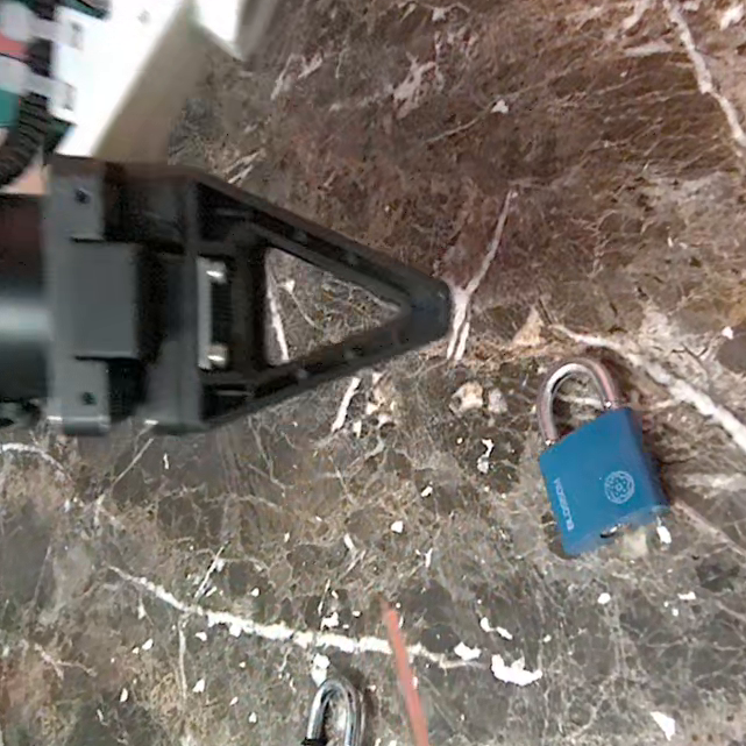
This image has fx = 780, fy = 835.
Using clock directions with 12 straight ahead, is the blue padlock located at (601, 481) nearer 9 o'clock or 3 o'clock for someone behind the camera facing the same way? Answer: 3 o'clock
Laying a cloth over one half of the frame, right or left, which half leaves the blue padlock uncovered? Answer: left
